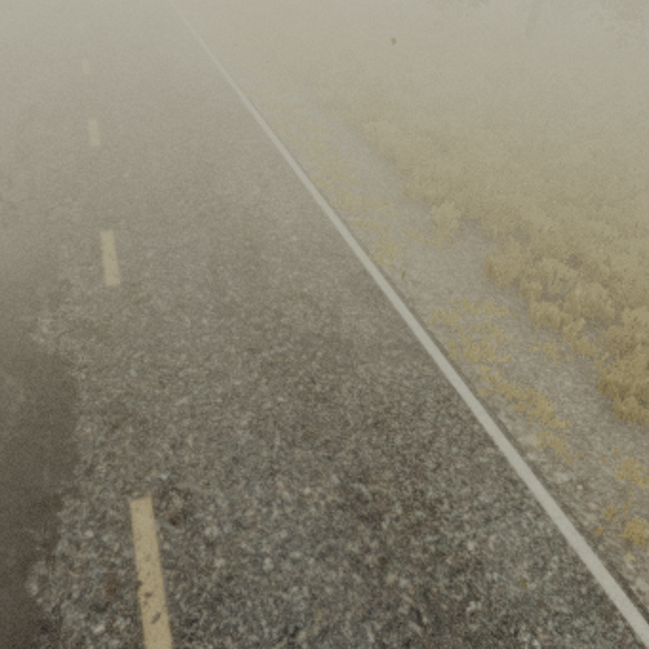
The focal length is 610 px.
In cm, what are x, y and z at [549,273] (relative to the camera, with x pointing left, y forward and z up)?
(-348, 907, 81)

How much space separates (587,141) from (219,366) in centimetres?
1199

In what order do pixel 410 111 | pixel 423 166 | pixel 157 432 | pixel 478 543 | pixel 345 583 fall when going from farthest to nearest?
pixel 410 111 > pixel 423 166 > pixel 157 432 > pixel 478 543 > pixel 345 583

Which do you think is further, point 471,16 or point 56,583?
point 471,16

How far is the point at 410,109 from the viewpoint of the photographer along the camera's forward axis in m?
15.8

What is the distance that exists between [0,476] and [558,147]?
13.4 metres

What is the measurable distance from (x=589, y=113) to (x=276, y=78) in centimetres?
907

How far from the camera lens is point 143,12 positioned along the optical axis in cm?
2271

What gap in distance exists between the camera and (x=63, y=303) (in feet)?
25.8

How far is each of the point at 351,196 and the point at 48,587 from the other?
26.4 feet

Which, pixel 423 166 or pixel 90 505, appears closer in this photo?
pixel 90 505

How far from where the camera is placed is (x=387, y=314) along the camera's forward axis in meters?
8.29

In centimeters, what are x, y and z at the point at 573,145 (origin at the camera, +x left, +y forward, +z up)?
(-630, 1445, 451)

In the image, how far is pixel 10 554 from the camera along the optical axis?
206 inches

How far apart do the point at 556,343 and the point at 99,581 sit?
6153 millimetres

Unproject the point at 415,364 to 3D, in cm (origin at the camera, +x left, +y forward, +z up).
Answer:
(-115, 750, -47)

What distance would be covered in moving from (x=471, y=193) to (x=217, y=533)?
784cm

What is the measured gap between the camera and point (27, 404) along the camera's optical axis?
6515mm

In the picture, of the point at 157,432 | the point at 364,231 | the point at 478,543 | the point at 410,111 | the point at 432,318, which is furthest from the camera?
the point at 410,111

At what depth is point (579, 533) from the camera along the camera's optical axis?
5.75m

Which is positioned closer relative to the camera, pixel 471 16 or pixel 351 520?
pixel 351 520

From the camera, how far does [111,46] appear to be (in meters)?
18.1

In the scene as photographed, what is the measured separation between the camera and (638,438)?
274 inches
